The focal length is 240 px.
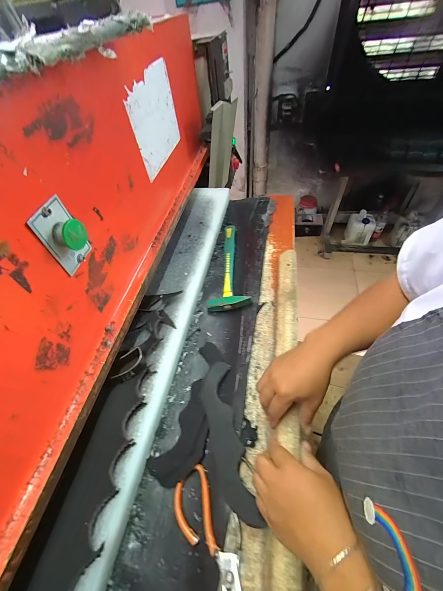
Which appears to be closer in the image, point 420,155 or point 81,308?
point 81,308

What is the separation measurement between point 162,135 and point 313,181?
1795 mm

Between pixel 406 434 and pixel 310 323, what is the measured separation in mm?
1559

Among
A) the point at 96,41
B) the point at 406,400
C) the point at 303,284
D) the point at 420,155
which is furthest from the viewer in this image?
the point at 303,284

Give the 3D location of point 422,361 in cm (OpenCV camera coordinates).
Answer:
(17.2, 5.6, 20.7)

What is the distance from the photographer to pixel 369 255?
75.85 inches

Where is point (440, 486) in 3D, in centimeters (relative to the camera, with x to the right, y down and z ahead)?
(14.3, 12.5, 15.8)

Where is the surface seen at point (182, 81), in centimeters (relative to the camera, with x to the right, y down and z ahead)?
(-10.8, -59.5, 67.4)

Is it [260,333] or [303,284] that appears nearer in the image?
[260,333]

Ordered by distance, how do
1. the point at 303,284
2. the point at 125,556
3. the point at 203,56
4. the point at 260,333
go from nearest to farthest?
1. the point at 125,556
2. the point at 260,333
3. the point at 203,56
4. the point at 303,284

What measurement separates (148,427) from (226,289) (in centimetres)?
31.3

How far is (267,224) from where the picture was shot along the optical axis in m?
0.707

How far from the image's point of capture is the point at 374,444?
0.212 m

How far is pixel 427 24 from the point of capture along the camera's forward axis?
109.6 centimetres

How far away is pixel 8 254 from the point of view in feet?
0.847

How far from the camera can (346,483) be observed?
0.237 metres

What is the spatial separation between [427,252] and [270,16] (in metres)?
1.353

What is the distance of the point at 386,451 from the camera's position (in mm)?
198

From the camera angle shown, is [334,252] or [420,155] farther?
[334,252]

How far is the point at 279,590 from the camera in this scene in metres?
0.266

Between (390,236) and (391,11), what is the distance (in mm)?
1340

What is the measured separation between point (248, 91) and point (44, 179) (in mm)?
1533

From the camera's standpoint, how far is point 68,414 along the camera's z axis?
13.65 inches
